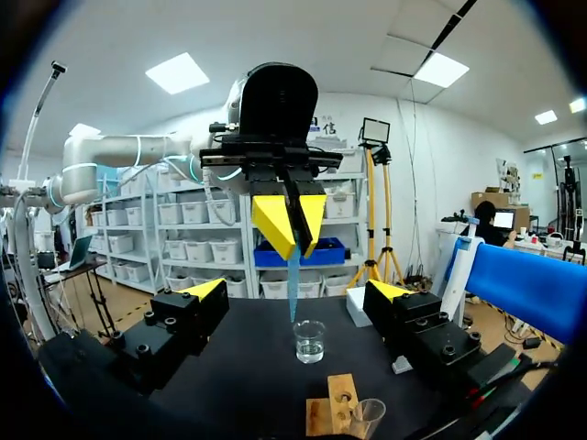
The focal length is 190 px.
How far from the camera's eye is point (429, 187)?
2.235 m

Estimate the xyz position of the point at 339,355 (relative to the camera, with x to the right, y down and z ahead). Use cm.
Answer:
(9.4, 31.1, 33.5)

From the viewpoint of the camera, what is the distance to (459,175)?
7.219ft

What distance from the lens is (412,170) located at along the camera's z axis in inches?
87.68

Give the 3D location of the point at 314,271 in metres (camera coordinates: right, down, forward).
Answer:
(0.181, 0.620, 2.003)

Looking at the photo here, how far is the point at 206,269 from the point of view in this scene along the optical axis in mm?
2113

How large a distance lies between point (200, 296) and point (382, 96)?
3027 millimetres

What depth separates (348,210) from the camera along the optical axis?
5.800ft

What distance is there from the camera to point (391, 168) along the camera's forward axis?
2241 mm

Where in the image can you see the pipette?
[292, 290]

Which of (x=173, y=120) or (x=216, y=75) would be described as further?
(x=173, y=120)

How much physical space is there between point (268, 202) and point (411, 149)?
2.761 meters

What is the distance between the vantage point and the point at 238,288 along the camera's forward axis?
1833mm

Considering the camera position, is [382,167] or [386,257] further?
[382,167]

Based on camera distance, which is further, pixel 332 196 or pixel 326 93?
pixel 326 93

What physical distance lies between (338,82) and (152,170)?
8.570 feet

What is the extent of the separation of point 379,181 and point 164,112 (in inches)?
126.94

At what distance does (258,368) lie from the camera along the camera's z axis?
0.303 meters
